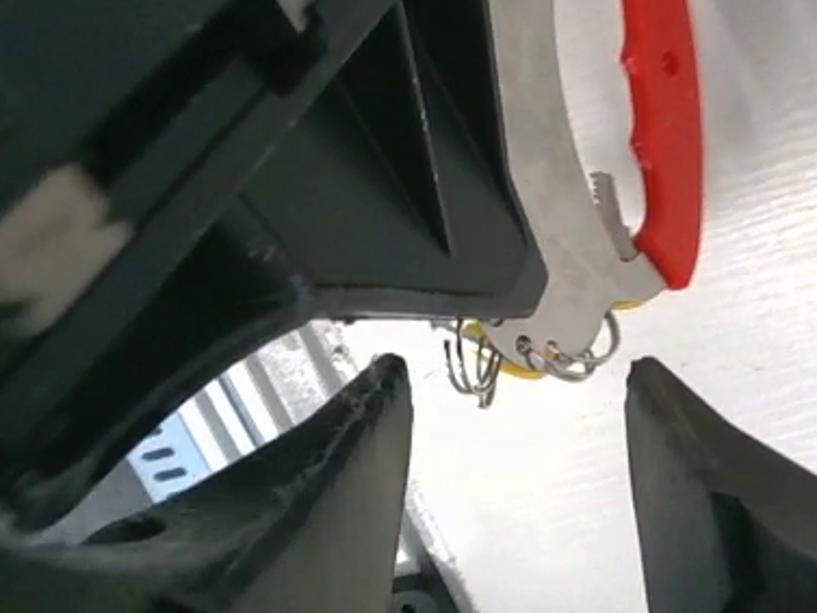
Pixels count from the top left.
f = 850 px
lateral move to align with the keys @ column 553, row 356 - right by 0.007 m
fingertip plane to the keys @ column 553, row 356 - 0.022 m
